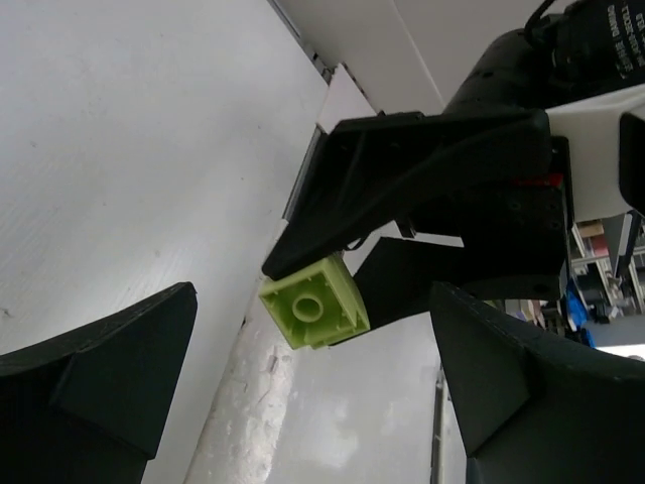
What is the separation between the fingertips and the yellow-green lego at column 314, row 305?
About 26 mm.
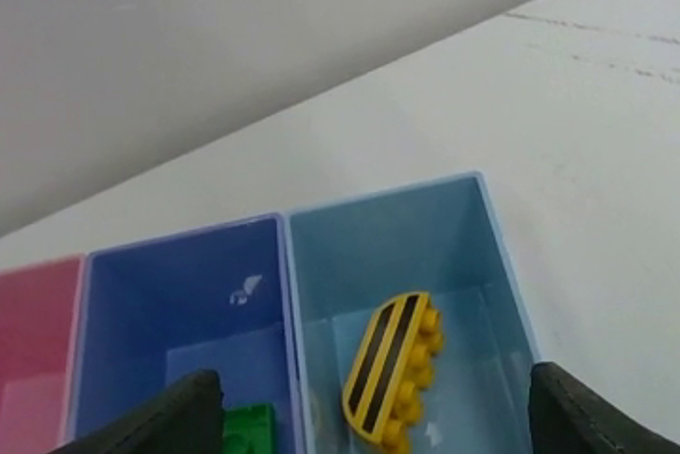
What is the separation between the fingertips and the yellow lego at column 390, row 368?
About 121 mm.
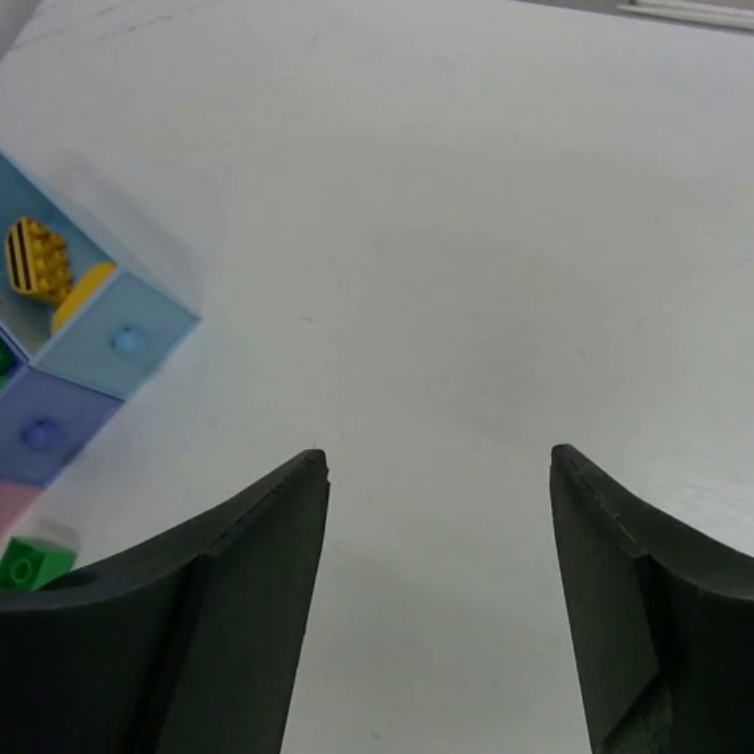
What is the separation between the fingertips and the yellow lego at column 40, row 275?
About 391 mm.
